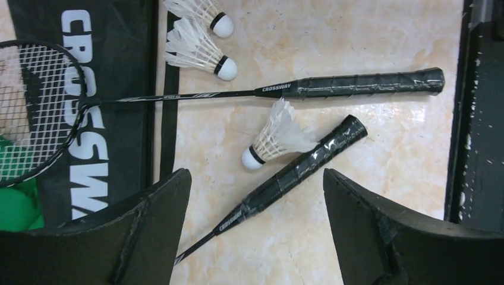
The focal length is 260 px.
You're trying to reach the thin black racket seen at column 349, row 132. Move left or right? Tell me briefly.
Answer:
Going by the photo, right.
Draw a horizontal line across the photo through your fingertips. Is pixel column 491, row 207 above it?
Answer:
Nope.
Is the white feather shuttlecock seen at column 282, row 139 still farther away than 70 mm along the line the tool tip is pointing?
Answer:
Yep.
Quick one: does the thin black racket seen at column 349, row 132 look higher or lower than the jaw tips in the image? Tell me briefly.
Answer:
The thin black racket seen at column 349, row 132 is higher in the image.
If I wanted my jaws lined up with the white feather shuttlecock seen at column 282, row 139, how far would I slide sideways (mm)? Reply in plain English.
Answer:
For the white feather shuttlecock seen at column 282, row 139: 27 mm to the right.
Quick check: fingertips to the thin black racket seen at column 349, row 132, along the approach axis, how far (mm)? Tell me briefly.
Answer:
Still 108 mm.
